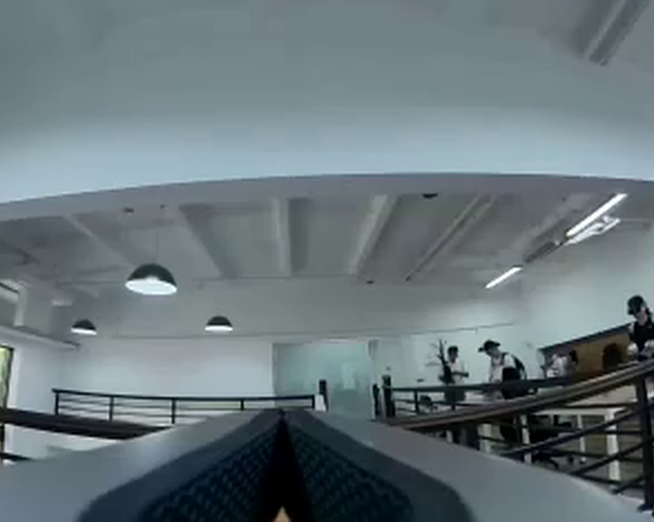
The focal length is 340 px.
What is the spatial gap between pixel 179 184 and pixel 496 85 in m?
2.153

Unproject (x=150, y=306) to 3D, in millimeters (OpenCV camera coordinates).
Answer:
(-3612, 978, 6340)

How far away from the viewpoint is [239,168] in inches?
64.72

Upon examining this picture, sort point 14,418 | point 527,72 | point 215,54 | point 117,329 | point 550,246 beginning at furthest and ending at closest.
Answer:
point 117,329 → point 550,246 → point 527,72 → point 215,54 → point 14,418

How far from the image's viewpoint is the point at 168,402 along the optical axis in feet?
19.848

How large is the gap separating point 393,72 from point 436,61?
0.373 m

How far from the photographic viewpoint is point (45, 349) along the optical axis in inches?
234.41

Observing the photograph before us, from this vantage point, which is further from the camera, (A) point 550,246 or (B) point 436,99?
(A) point 550,246

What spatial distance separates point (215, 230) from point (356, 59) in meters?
3.922

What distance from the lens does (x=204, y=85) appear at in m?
1.814

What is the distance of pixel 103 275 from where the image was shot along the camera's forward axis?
221.22 inches

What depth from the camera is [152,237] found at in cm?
498.9

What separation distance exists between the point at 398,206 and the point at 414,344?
3062 mm

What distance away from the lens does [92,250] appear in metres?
4.883

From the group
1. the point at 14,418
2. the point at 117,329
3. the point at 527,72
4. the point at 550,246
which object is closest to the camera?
the point at 14,418

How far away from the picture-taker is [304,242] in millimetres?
5982

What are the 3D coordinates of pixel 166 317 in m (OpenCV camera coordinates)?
(-3.249, 1.192, 6.336)

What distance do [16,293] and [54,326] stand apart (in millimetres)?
2218

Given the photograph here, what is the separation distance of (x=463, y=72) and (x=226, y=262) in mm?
5183

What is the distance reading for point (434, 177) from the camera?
5.780ft

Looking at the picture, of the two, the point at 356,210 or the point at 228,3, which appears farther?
the point at 356,210

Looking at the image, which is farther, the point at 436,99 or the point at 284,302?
the point at 284,302

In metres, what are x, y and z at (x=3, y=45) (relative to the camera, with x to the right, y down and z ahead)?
(-2.609, -1.771, 1.701)
